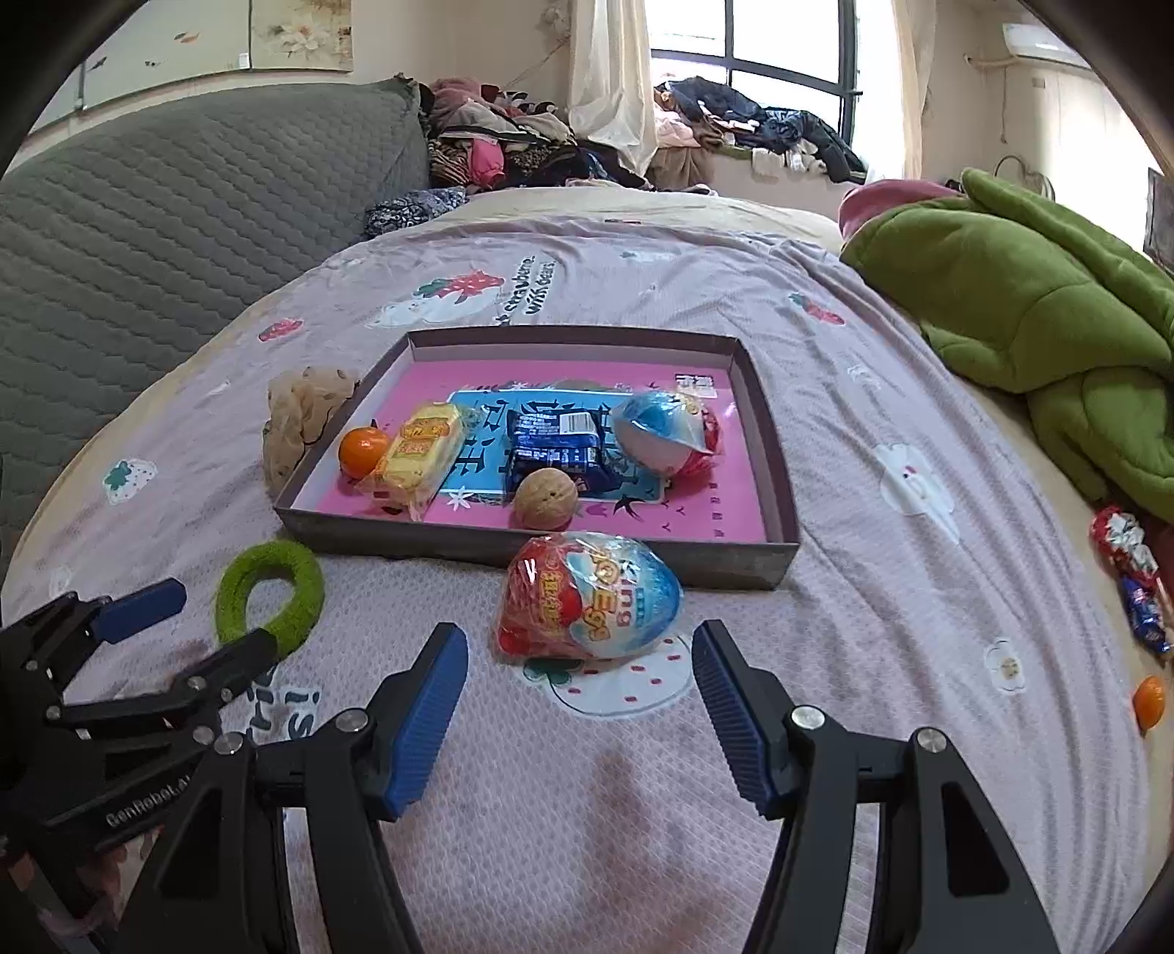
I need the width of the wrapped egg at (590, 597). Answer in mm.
I'd estimate 51 mm.
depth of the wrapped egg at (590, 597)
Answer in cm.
Maybe 16.6 cm.
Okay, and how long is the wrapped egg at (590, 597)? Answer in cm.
It's 7.4 cm long.
